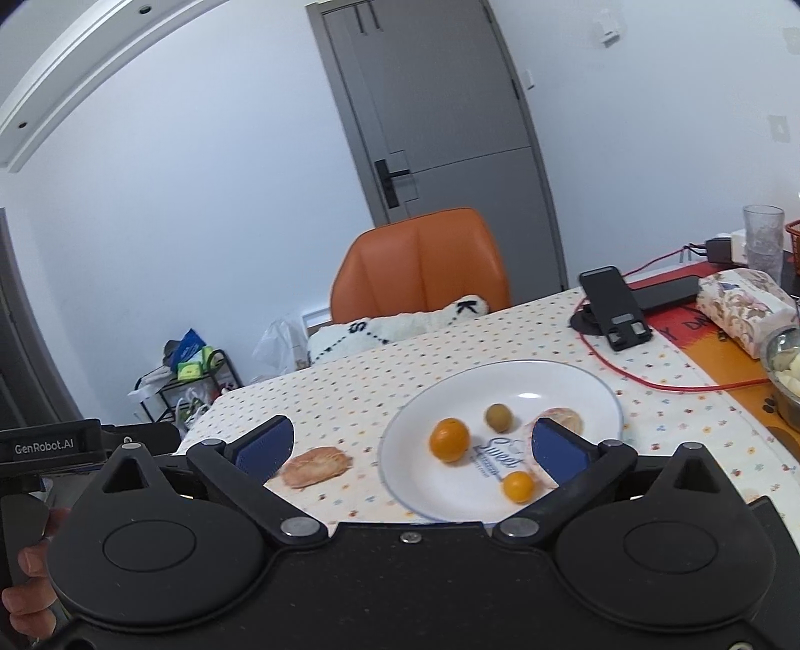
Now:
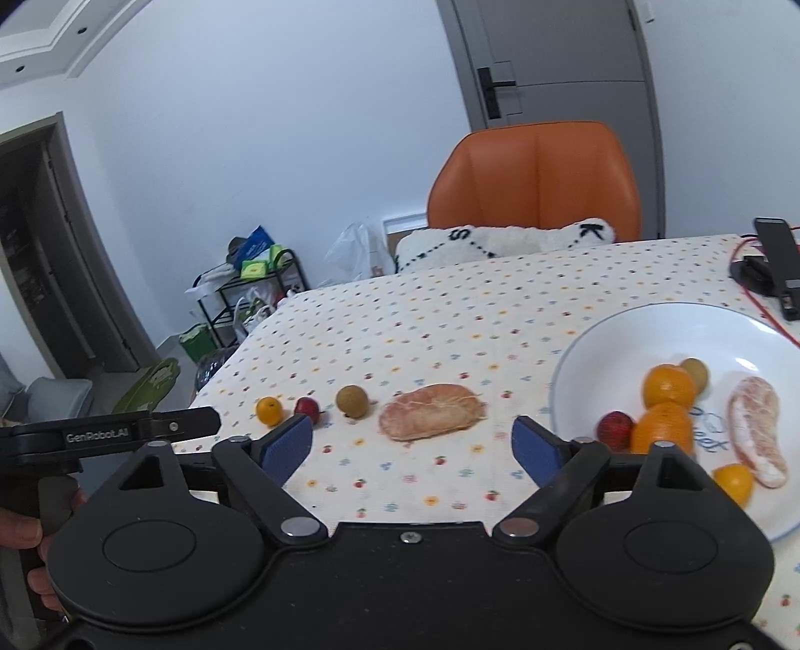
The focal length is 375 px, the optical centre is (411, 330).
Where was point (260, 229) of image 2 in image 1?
[192, 331]
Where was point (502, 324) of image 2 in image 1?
[371, 400]
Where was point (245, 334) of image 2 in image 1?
[188, 432]
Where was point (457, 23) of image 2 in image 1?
[354, 120]
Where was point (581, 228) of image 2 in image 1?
[458, 306]
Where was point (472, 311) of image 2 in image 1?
[352, 393]
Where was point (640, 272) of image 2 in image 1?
[488, 340]
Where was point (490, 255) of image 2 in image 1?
[384, 342]
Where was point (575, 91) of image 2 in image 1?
[465, 169]
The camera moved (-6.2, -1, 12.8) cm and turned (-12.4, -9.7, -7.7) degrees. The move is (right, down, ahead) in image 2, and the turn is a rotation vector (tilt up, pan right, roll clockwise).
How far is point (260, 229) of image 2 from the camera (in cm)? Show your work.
In image 1: (192, 331)
Lens distortion: too large to triangulate
Depth ≈ 180.1 cm
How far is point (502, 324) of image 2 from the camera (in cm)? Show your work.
In image 1: (371, 400)
Lens distortion: small
Corrected for the turn = (371, 400) rotated by (12.4, 9.7, 7.7) degrees = (431, 316)
Parallax in x = 431 − 502 = -71 px
Pixels from centre = 431 − 411 = 20 px
Depth = (focal length × move right − pixels from centre × move ahead) / parallax = (375 × (-6.2) − 20 × 12.8) / (-71) = (-2325 − 256) / (-71) = -2581 / (-71) = 36.4 cm
